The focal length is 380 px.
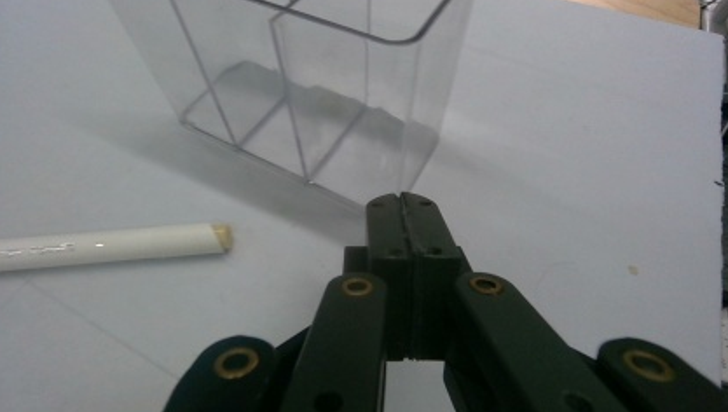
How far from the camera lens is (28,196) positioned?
17.4cm

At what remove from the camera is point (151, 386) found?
0.430ft

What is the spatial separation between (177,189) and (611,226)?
7.72 inches

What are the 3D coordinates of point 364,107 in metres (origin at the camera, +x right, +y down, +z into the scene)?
(0.000, -0.031, 0.120)

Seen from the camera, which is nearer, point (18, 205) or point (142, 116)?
point (18, 205)

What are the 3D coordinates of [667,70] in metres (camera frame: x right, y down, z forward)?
(0.176, -0.079, 0.218)

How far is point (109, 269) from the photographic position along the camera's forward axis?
15.4cm

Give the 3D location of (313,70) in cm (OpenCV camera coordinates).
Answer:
(-1.5, -4.2, 11.6)

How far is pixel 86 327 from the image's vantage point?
0.142 m

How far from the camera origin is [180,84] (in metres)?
0.165

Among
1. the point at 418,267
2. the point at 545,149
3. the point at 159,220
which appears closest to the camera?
the point at 418,267

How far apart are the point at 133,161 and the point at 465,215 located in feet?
0.524

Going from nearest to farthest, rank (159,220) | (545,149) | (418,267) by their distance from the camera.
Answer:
(418,267) < (159,220) < (545,149)

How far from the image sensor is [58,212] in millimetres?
169

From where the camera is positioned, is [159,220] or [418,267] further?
[159,220]

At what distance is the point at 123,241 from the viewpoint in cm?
14.8

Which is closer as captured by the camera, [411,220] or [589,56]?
[411,220]

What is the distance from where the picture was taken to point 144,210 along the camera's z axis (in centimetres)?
16.9

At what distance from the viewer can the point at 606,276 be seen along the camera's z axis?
0.499 feet

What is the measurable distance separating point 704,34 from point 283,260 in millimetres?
291

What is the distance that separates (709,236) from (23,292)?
0.931ft

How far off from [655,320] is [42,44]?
35.4 centimetres
